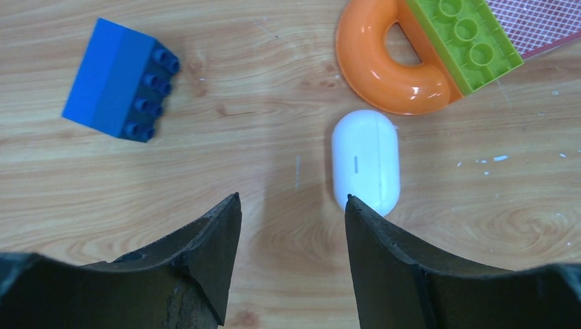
Q: State whether the blue brick @ (x=120, y=79) appears left or right of the gripper.
A: left
Q: Which direction, left or right, aligns the end effector with the green brick @ (x=462, y=41)?
A: right
